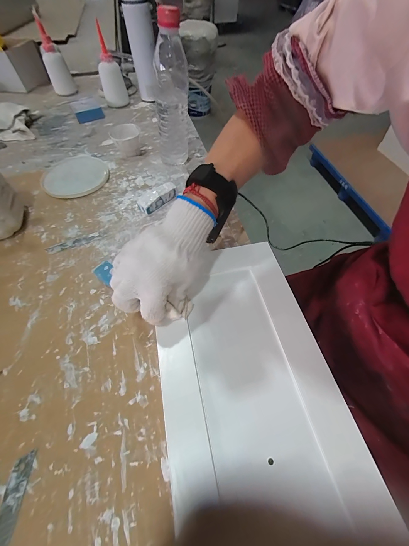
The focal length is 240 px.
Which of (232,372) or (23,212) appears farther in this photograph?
(23,212)

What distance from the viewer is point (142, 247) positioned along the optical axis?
248 mm

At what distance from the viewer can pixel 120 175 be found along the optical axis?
1.568 ft

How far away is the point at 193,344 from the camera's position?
0.898ft

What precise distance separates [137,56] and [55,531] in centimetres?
94.2

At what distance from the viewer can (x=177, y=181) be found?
46.5 centimetres

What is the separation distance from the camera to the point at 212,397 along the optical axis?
0.803 ft

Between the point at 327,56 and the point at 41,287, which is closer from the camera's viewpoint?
the point at 327,56

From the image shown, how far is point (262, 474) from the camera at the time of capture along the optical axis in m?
0.210

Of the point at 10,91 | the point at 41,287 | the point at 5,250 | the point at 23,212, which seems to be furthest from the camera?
the point at 10,91

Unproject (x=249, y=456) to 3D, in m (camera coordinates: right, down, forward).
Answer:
(0.041, 0.168, 0.218)

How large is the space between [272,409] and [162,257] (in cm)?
18.7

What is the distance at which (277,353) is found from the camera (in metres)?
0.262

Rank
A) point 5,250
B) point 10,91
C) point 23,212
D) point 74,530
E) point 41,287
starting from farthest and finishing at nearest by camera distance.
point 10,91 → point 23,212 → point 5,250 → point 41,287 → point 74,530

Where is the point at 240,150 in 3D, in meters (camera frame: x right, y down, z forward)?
(0.038, -0.130, 0.253)

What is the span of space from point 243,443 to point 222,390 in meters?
0.049

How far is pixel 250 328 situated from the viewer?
281 millimetres

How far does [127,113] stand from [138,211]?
420 mm

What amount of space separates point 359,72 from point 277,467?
1.119 feet

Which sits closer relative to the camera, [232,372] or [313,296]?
[232,372]

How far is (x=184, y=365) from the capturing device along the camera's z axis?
0.262m

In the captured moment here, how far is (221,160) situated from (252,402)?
254 millimetres

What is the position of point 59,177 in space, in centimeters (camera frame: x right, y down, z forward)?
(-27.7, -18.2, 45.7)
